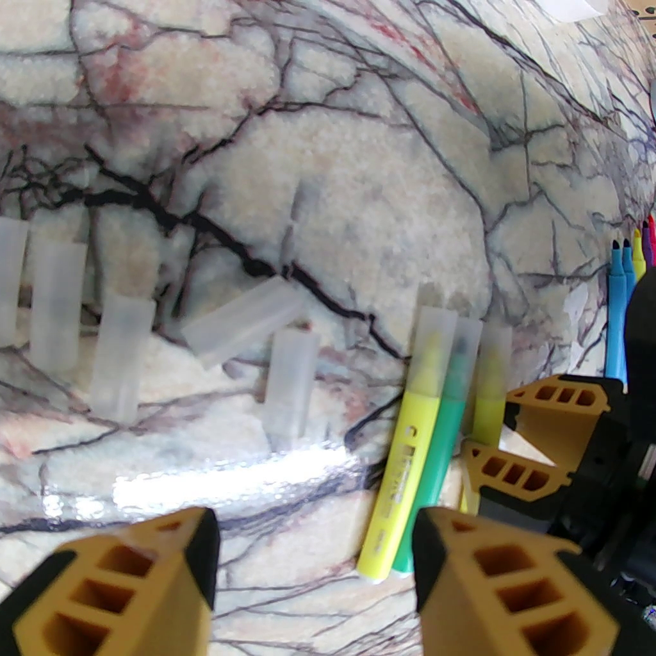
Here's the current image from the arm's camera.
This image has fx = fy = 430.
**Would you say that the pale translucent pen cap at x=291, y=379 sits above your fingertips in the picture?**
Yes.

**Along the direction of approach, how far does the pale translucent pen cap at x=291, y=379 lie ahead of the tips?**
That'd be 6.2 cm.

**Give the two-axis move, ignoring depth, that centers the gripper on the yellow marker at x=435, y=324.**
5.6 cm right and 0.4 cm up in the gripper's frame.

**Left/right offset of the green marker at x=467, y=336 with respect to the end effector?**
7.3 cm right.

